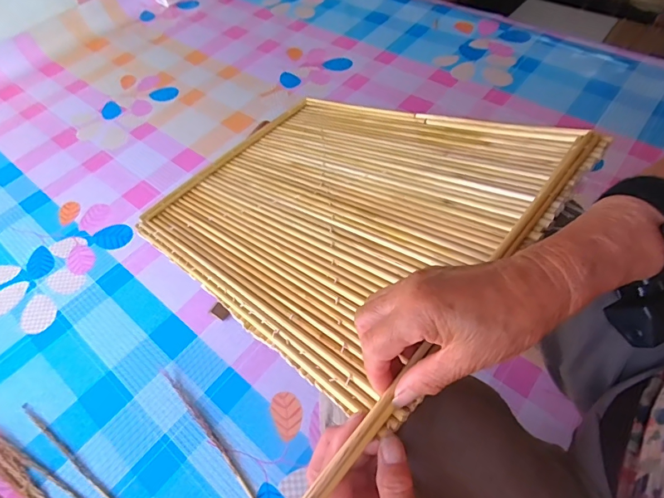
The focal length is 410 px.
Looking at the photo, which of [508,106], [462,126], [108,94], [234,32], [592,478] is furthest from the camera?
[234,32]

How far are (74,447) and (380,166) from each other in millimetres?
648

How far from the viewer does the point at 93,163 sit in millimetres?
1020

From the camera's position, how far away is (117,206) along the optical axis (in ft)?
3.069

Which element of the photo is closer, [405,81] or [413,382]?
[413,382]

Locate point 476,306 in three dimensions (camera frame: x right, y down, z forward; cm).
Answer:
(8.0, 3.1, 22.5)

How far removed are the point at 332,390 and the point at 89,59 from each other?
138.6cm

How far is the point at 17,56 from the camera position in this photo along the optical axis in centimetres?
120.9

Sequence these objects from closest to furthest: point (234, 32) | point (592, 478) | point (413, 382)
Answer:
point (413, 382) → point (592, 478) → point (234, 32)

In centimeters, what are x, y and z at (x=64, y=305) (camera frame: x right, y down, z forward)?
(-52.4, 11.1, 79.9)

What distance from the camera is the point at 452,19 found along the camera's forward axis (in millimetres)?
1189

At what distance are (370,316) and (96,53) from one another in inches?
55.20

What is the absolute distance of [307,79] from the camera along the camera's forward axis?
1.149 meters

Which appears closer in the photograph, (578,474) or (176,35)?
(578,474)

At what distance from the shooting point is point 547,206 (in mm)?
340

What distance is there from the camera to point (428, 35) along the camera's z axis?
1195 millimetres

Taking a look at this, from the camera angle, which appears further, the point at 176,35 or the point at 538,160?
the point at 176,35

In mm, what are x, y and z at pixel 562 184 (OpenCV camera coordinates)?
(198, -55, 350)

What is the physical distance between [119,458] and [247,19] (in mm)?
1284

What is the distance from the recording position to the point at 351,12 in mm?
1278

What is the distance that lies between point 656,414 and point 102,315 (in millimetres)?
830

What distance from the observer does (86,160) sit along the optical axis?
1.026 m

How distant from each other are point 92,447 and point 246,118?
31.75 inches
